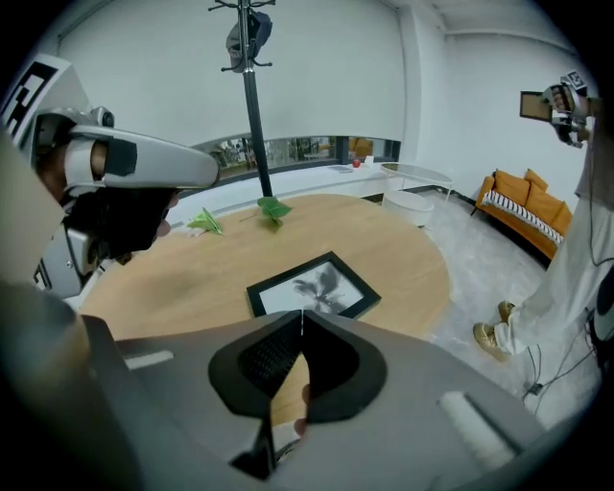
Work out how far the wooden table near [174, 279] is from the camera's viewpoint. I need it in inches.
Around 9.3 inches.
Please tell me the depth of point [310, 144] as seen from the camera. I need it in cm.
133.2 centimeters.
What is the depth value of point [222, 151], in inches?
41.8 inches.
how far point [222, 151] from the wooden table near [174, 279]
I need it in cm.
About 127.7 centimeters apart.
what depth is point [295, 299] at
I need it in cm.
It's roughly 19.5 centimeters from the lens.
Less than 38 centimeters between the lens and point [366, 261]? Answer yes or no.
Yes.
